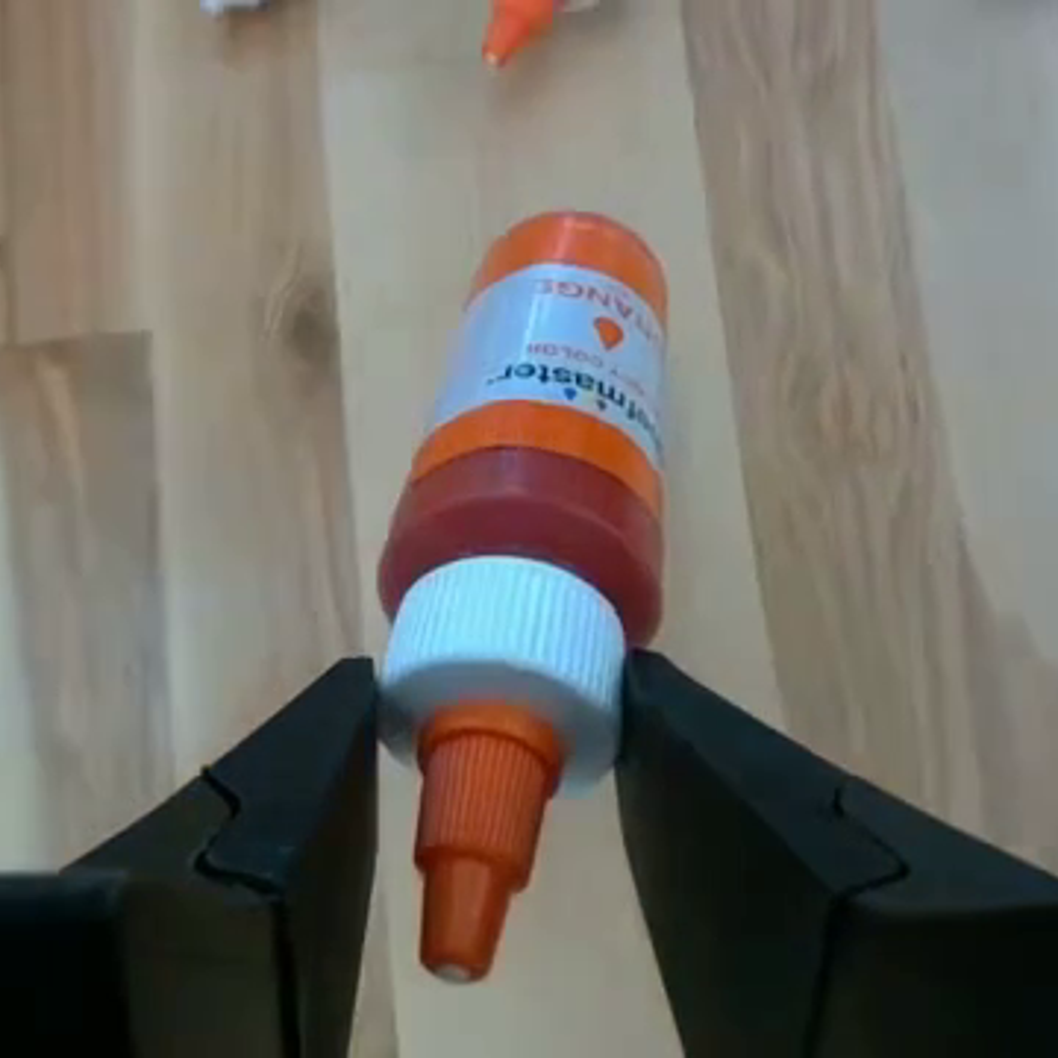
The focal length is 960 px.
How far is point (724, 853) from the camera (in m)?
0.075
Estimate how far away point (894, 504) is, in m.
0.213
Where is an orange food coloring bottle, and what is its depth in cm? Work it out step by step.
Location: (518, 562)
Opposite edges: (383, 594), (659, 598)
Span in pixels = sqrt((659 - 383)**2 + (598 - 594)**2) = 276 px
Physical span ~ 3.1 cm
Distance = focal length * physical span / span in pixels = 960 * 3.1 / 276 = 10.8 cm
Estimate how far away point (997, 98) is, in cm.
22.5
